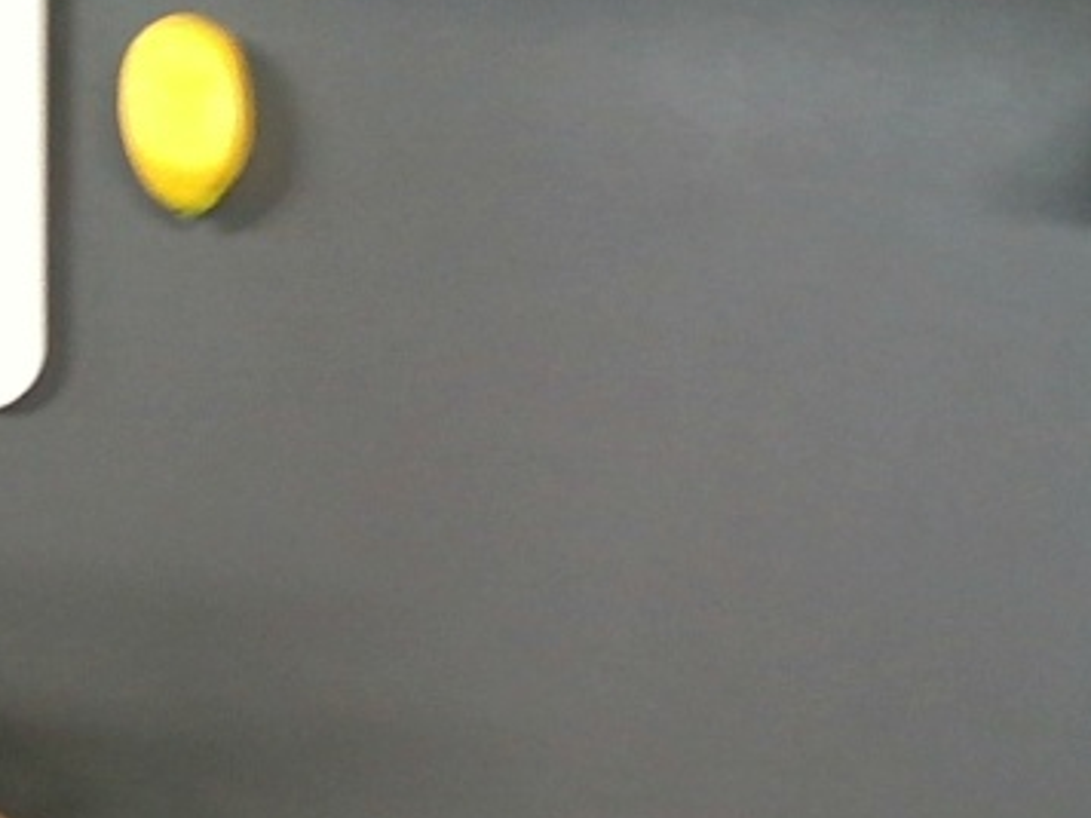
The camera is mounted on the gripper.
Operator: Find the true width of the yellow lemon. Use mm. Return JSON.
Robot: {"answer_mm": 58}
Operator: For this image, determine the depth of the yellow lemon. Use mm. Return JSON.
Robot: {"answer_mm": 518}
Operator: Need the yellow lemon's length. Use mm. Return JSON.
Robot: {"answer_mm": 85}
